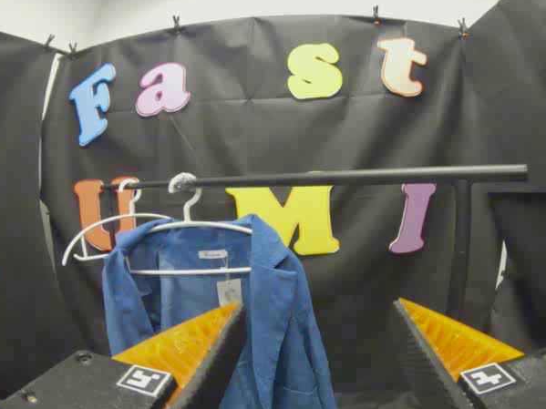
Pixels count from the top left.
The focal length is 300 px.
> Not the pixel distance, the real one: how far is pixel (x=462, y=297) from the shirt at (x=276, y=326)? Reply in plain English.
Roughly 12.7 inches.
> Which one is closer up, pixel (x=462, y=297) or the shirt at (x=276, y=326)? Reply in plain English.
Closer: pixel (x=462, y=297)
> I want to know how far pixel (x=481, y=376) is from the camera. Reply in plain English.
I'd say 2.3 inches.
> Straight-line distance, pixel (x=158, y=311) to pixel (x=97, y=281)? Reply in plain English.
It comes to 22.9 inches.
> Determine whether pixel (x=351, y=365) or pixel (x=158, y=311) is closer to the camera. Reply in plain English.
pixel (x=158, y=311)
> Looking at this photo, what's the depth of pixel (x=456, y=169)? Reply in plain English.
The depth is 9.3 inches.
